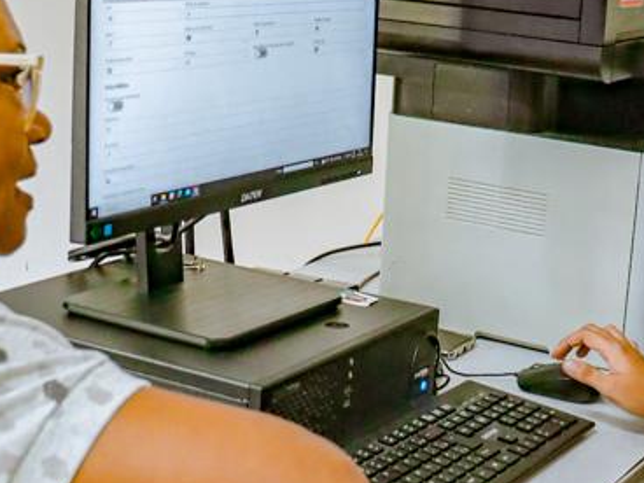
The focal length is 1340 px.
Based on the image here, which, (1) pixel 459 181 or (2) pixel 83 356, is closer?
(2) pixel 83 356

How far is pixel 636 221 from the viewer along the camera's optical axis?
1.71 metres

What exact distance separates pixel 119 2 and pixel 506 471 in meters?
0.61

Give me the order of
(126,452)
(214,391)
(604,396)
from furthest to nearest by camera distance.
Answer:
1. (604,396)
2. (214,391)
3. (126,452)

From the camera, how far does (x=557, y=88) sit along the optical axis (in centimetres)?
177

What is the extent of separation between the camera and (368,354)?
1439mm

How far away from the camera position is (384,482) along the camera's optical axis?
129 centimetres

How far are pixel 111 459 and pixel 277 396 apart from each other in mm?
562

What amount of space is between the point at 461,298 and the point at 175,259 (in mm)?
481

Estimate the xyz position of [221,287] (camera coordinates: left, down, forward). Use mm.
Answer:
(116, 54, 1549)

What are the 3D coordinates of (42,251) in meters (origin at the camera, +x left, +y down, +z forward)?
(0.62, 0.02, 2.98)

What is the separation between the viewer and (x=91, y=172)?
4.37 ft

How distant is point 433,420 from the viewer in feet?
4.74

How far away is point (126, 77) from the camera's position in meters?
1.35

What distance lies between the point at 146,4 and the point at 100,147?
0.15 m

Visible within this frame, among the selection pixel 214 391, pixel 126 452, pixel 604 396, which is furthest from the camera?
pixel 604 396

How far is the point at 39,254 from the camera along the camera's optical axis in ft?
9.78

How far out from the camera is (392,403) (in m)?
1.50

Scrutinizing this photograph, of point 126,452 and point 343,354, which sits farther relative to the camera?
point 343,354

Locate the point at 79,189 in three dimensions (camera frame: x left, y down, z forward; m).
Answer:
(0.24, -0.05, 1.33)

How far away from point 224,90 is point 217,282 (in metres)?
0.24

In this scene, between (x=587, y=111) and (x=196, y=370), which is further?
(x=587, y=111)
